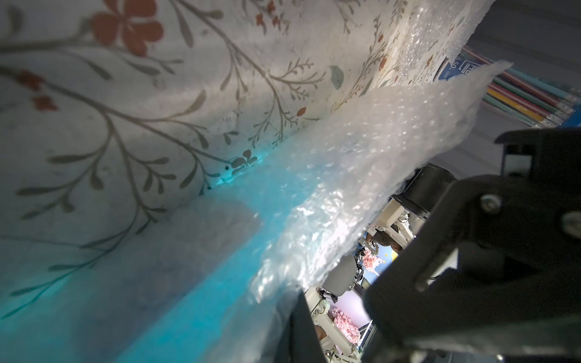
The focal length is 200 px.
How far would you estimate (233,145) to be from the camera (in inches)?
4.02

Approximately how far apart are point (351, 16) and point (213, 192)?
0.117 m

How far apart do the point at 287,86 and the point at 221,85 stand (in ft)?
0.128

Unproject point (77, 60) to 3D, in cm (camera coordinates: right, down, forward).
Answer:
(-5.0, -2.7, 4.8)

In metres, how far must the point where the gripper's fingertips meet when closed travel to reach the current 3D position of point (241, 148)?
0.073

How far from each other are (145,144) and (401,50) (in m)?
0.224

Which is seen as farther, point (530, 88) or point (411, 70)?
point (530, 88)

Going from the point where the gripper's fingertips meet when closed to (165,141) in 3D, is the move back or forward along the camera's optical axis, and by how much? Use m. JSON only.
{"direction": "back", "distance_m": 0.020}

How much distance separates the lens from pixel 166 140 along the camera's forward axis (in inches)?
2.96

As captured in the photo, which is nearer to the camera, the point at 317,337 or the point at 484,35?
the point at 317,337

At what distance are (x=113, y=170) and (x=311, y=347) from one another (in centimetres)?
8.3

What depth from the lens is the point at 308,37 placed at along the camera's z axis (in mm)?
97

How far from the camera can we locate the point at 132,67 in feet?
0.184

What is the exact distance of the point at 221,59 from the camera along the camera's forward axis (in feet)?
0.239

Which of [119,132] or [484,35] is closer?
[119,132]

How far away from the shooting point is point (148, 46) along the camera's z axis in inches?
2.21

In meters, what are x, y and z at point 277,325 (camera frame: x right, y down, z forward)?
(-0.004, 0.046, 0.070)

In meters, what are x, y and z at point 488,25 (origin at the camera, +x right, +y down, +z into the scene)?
(0.441, -0.326, 0.452)

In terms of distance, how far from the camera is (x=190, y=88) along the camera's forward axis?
71 mm

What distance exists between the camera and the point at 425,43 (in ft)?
0.757

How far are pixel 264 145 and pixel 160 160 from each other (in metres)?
0.056

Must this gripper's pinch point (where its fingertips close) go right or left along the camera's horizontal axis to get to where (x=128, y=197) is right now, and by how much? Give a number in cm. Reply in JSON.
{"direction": "left", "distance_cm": 6.1}

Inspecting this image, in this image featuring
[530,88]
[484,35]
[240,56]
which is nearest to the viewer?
[240,56]

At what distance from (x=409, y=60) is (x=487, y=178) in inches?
8.19

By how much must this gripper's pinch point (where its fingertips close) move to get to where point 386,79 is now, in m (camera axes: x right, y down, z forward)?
(0.097, -0.148, 0.111)

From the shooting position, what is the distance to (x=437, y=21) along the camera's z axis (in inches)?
8.55

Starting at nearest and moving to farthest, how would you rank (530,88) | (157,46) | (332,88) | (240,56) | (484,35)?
(157,46) < (240,56) < (332,88) < (530,88) < (484,35)
